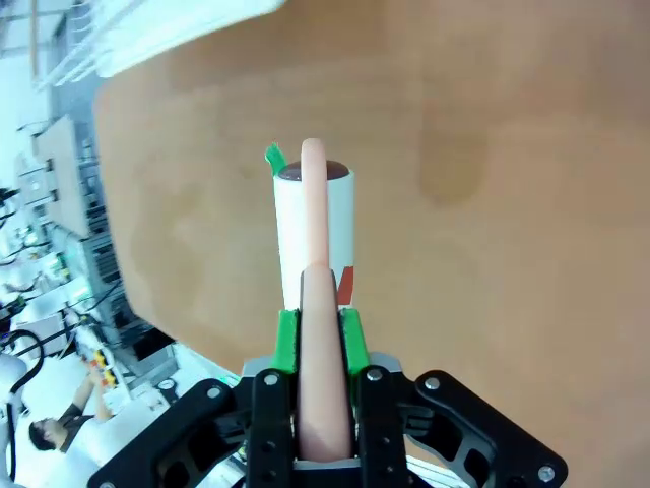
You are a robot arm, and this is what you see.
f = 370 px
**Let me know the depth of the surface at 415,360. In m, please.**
0.397

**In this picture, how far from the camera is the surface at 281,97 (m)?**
0.394

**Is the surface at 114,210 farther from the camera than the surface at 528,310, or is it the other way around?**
surface at 114,210

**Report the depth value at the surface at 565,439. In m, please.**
0.307

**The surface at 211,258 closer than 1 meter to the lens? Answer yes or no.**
Yes.

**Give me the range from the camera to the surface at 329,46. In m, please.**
0.336

